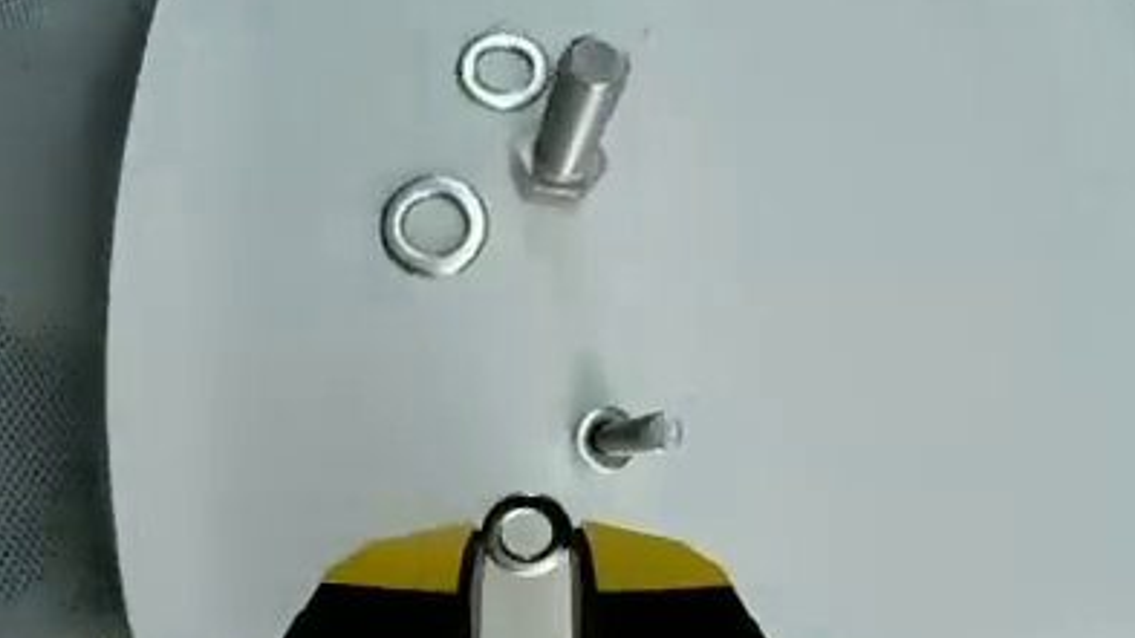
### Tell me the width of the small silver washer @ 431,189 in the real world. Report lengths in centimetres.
I'd estimate 3.6 centimetres.

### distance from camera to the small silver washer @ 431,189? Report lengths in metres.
Roughly 0.212 metres from the viewpoint.

